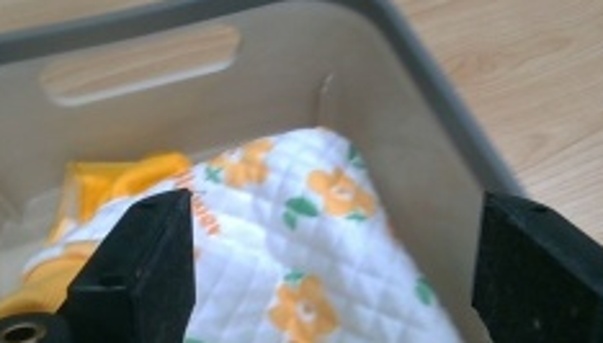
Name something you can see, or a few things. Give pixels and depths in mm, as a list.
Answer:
- quilted fabric (341, 318): 202 mm

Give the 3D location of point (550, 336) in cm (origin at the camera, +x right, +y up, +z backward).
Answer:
(3.5, -2.4, -7.9)

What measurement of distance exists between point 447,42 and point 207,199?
0.192 m

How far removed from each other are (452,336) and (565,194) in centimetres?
12.4

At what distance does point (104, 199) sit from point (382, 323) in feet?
0.402

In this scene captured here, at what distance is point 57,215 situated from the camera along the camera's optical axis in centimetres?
25.1

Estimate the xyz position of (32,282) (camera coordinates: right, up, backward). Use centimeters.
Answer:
(-8.9, -3.7, -18.0)

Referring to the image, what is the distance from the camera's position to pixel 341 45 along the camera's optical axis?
9.66 inches

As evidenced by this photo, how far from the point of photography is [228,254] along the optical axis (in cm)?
21.8

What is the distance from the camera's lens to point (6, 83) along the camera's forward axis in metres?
0.215

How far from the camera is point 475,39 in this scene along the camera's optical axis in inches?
13.45

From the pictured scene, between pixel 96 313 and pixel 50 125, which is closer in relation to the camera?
pixel 96 313

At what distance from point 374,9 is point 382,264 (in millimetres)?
99

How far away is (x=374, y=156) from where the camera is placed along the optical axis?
0.835 ft

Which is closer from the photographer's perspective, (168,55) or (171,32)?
(171,32)

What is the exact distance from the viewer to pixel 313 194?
21.5cm

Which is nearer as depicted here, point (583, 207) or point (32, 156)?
point (32, 156)

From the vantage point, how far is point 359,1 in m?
0.227
